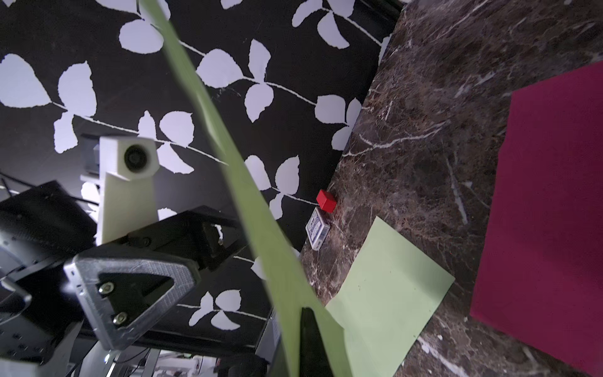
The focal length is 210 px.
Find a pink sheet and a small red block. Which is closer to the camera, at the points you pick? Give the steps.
Pink sheet: pixel (539, 286), depth ≈ 15.5 cm
Small red block: pixel (325, 199), depth ≈ 48.9 cm
Compare the depths: 15.5 < 48.9
Closer: pink sheet
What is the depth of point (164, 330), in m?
0.632
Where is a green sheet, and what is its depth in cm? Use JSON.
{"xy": [386, 301], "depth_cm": 27.4}
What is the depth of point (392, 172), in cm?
34.7
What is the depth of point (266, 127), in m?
0.552
